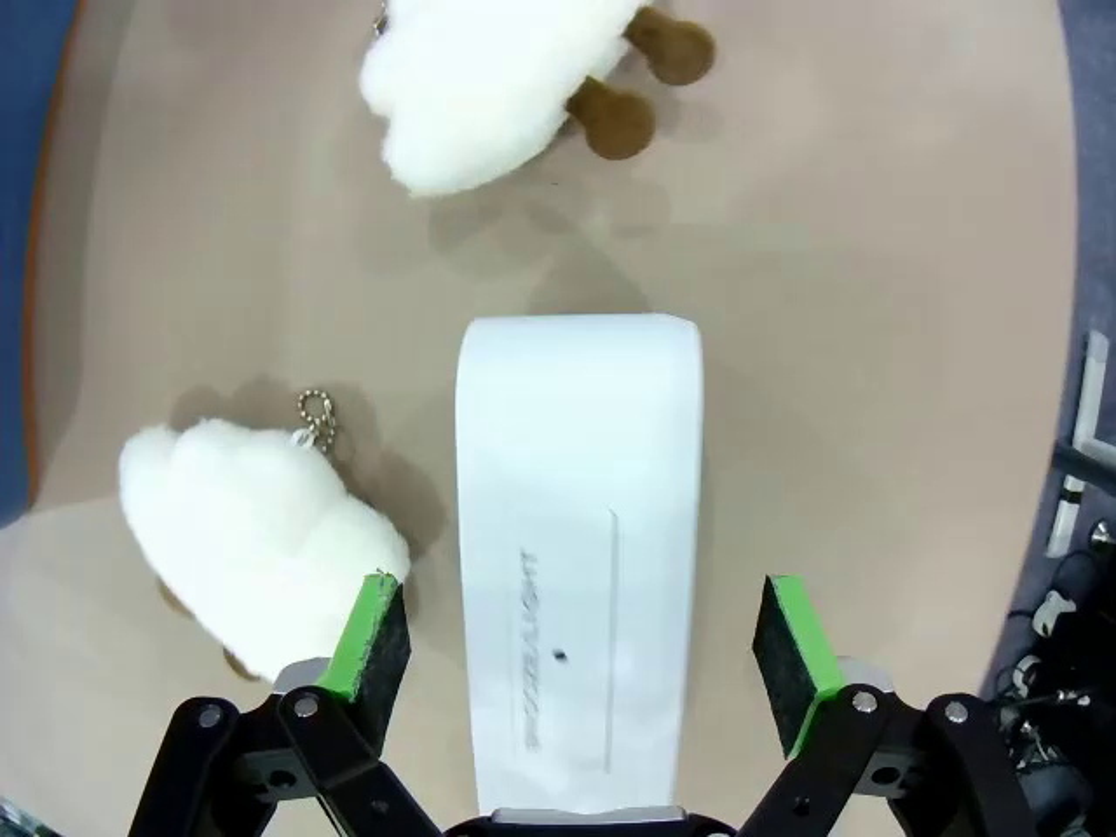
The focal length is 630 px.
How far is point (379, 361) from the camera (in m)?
0.189
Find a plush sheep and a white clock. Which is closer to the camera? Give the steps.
Plush sheep: pixel (253, 532), depth: about 16.4 cm
White clock: pixel (579, 525), depth: about 12.1 cm
Comparison: 12.1 < 16.4
Closer to the camera: white clock
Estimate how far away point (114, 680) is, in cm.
22.4
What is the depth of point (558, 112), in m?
0.146
